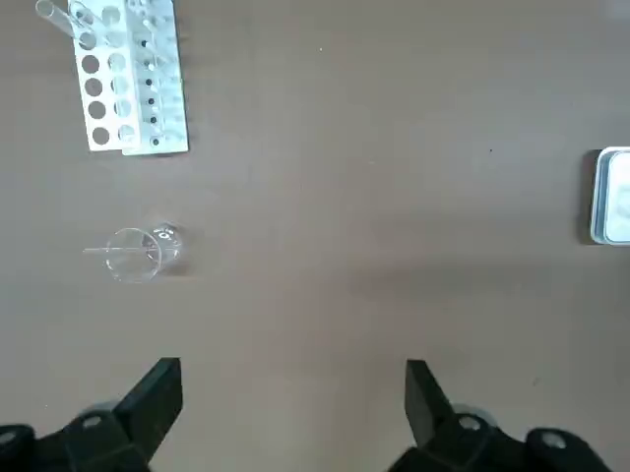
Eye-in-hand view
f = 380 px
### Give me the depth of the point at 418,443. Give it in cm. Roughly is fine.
13cm

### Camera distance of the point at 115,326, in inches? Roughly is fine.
25in

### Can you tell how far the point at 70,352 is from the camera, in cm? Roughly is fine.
64cm

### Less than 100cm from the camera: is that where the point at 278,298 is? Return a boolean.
True

